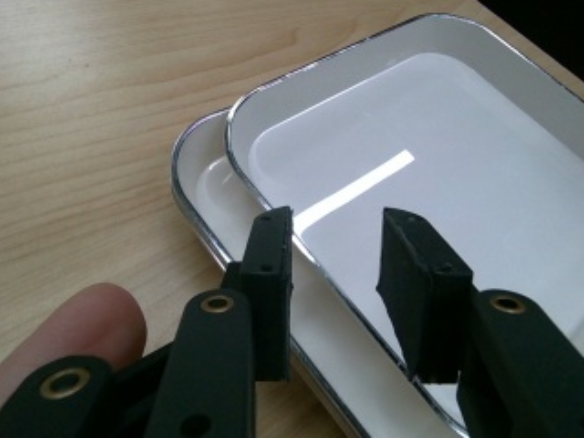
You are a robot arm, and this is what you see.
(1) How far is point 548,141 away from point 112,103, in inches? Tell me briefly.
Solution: The distance from point 548,141 to point 112,103 is 9 inches.
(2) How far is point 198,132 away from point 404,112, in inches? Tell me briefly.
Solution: The distance from point 198,132 to point 404,112 is 4 inches.
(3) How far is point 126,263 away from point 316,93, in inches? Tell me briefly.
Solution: The distance from point 126,263 to point 316,93 is 4 inches.
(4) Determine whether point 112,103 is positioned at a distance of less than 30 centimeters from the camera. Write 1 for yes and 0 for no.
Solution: 1
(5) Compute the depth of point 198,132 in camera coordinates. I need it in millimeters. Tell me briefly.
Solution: Point 198,132 lies at roughly 138 millimeters from the camera.
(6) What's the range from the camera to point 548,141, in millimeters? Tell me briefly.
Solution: Point 548,141 is at a depth of 205 millimeters.
